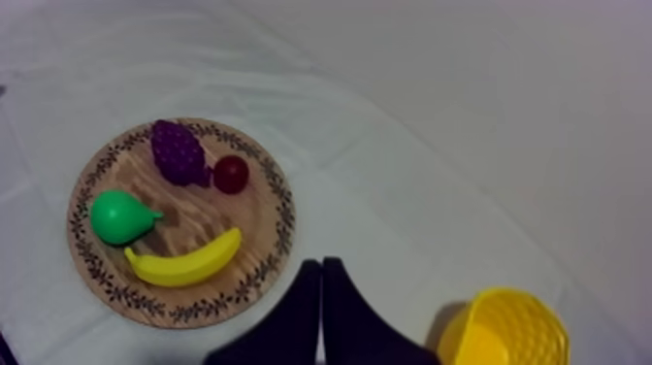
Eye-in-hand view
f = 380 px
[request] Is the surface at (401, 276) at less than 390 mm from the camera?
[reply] no
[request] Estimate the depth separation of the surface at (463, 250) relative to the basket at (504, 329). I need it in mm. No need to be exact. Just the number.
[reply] 82
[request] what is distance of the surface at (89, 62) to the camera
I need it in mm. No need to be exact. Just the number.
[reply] 538
